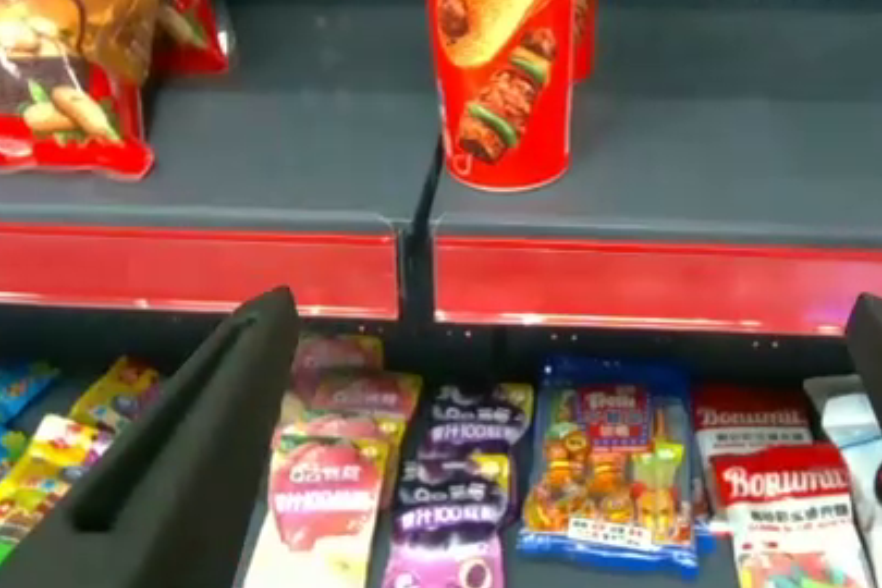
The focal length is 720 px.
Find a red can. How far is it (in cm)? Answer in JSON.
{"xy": [504, 64], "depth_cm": 31.2}
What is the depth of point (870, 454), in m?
0.682
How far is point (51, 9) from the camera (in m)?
0.368
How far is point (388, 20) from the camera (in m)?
0.528
